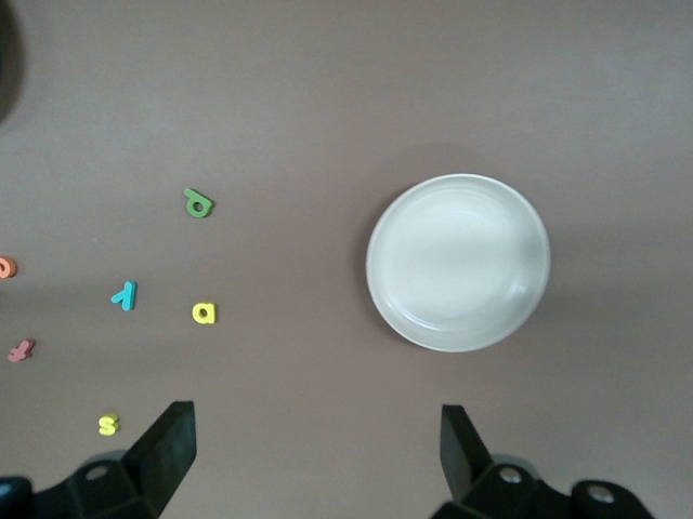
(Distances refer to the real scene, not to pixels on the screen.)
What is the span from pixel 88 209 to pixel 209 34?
0.234 meters

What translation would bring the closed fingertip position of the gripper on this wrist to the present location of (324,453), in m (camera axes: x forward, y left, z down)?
(0.365, 0.021, 0.185)

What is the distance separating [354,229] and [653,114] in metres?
0.345

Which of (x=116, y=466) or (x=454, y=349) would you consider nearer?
(x=116, y=466)

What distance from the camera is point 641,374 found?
1.658ft

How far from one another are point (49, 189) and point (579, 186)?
0.591 metres

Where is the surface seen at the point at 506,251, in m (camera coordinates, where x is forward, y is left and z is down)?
(0.472, -0.177, -0.011)

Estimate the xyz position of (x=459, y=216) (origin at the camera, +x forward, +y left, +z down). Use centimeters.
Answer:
(46.5, -12.2, -4.9)

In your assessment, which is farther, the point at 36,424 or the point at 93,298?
the point at 36,424

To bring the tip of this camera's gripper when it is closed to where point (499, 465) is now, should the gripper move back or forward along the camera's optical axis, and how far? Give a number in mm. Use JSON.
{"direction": "back", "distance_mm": 54}

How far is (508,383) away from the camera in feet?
1.668

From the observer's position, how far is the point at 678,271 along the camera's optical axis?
0.481 m

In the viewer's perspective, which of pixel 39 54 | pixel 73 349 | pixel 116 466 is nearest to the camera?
pixel 116 466

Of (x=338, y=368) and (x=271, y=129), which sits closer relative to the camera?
(x=271, y=129)

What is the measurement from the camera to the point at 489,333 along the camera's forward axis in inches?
18.88

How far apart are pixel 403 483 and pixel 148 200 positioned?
0.466 metres

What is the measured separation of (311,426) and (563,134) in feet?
1.475

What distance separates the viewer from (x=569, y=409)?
515mm

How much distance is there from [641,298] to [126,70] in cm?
63.1

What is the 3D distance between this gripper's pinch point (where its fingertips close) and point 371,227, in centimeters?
32.6

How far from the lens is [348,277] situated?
0.483 metres

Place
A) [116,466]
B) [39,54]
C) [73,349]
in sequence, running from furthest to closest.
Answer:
[73,349], [39,54], [116,466]

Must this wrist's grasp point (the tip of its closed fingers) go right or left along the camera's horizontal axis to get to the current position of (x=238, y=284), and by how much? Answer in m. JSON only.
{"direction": "left", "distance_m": 0.117}

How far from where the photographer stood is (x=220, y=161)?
457mm

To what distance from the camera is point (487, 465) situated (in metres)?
0.113

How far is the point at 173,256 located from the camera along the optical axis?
0.478m

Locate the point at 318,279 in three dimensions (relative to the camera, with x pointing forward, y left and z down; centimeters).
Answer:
(48.4, 3.5, 2.1)
